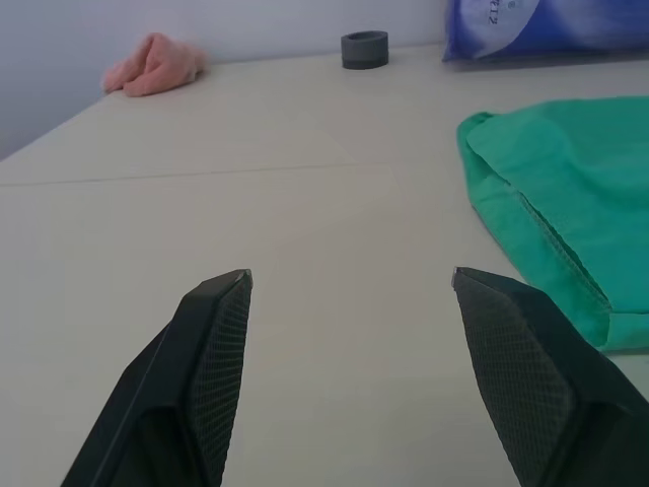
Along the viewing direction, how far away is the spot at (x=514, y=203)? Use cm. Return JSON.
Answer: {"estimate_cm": 22.6}
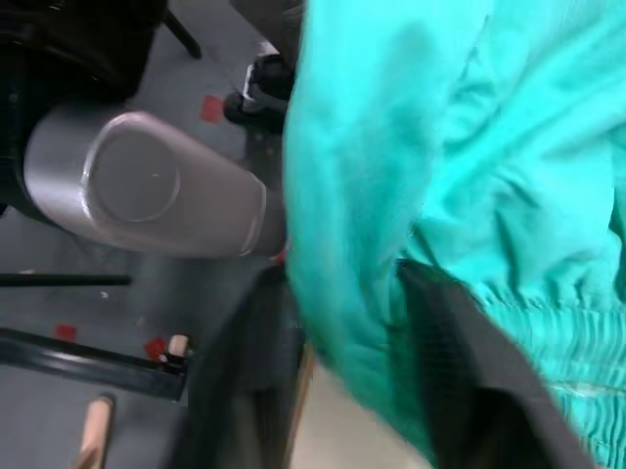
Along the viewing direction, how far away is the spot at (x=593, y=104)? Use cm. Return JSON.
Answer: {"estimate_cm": 10.6}
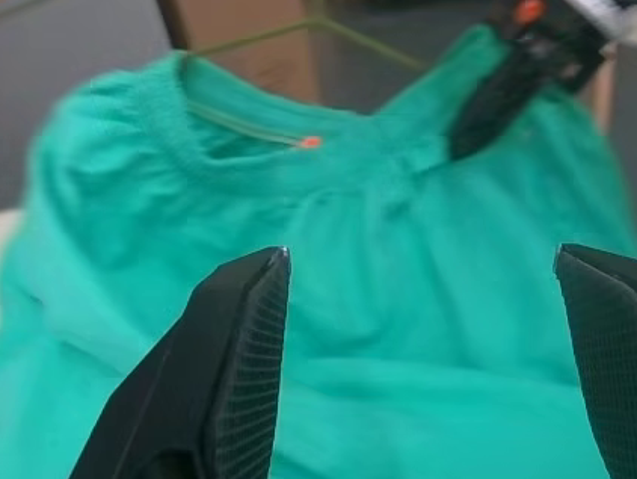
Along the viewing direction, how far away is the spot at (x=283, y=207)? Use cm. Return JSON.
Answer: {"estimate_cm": 32.3}
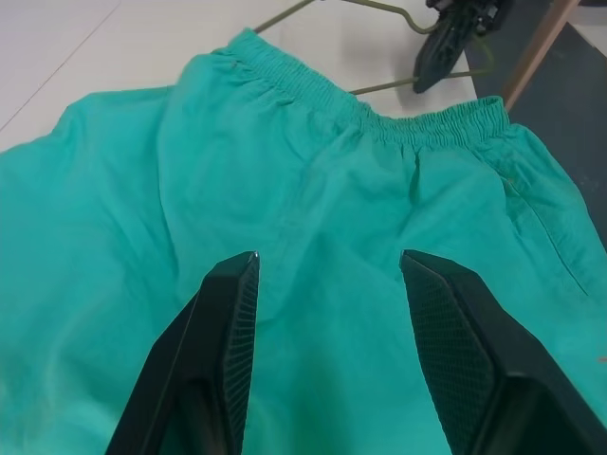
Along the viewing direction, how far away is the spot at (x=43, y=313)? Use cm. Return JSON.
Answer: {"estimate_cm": 17.7}
